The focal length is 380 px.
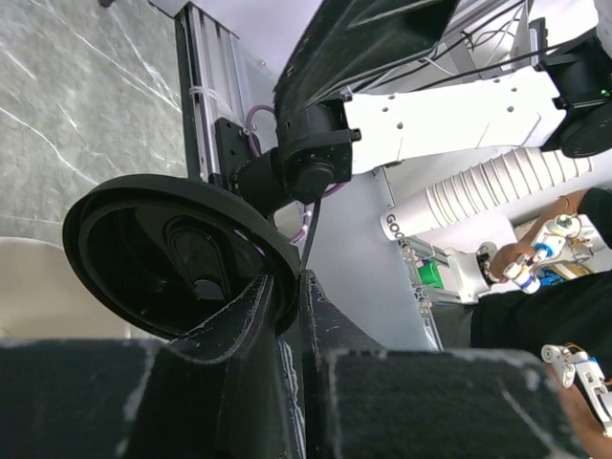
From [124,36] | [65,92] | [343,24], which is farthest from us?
[124,36]

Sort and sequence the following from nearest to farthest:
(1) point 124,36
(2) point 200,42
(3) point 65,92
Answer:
(3) point 65,92 → (1) point 124,36 → (2) point 200,42

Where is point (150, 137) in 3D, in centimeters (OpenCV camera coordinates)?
(-15.1, -9.2, 36.4)

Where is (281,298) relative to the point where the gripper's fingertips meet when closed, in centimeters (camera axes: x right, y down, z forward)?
(-0.3, 0.8, -0.8)

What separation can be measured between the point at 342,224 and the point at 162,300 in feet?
1.580

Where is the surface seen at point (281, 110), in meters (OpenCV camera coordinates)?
(-0.008, -0.040, 0.122)

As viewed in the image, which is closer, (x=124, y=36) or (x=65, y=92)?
(x=65, y=92)

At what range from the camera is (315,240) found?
0.533 m

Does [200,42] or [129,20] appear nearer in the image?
[129,20]

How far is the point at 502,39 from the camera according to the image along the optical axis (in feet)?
2.131

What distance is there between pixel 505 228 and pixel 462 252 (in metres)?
1.037

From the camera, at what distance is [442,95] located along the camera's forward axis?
1.131ft

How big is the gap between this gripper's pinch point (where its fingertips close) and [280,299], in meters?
0.011

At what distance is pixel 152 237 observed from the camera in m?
0.152

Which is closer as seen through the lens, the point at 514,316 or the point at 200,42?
the point at 200,42

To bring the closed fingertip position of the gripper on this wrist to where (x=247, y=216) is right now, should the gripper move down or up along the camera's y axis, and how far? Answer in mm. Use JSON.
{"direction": "up", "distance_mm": 23}

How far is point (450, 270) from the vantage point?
3.220 feet

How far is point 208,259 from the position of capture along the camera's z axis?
0.152m

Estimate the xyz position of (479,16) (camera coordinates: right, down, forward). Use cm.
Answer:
(28.2, -34.7, 59.8)

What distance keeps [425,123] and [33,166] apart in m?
0.317

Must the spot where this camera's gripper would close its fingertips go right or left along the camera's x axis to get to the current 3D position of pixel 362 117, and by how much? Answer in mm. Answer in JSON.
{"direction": "right", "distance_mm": 60}

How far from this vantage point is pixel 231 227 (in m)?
0.122

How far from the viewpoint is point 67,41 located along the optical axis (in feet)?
1.079

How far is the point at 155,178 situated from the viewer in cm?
11.8

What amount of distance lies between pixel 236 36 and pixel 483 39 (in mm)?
421

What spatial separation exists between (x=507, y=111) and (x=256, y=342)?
34.3 centimetres

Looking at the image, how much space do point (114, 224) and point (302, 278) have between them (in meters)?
0.075
